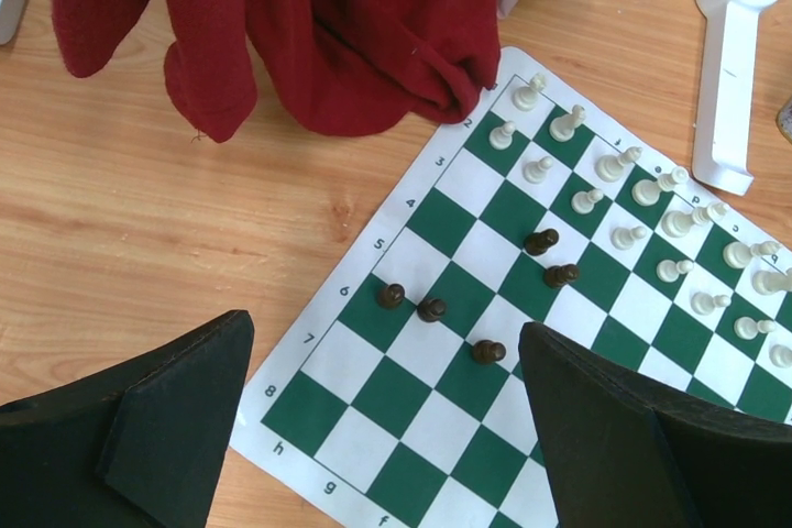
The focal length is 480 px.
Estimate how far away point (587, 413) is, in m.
0.098
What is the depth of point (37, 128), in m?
0.286
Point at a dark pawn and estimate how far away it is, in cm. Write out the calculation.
Pixel: (540, 241)
Edges: (524, 247), (558, 236)
Span in the image = √((558 − 524)² + (247 − 236)²) = 36 px
Actual span ≈ 2.4 cm
Distance = focal length × actual span ÷ span in the image = 480 × 2.4 ÷ 36 = 32.0 cm
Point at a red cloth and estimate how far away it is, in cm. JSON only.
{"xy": [369, 59], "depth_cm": 30.3}
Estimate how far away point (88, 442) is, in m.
0.070
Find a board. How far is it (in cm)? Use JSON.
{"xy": [388, 426], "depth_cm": 28.6}
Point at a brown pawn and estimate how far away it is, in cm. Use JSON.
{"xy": [560, 275], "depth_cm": 30.4}
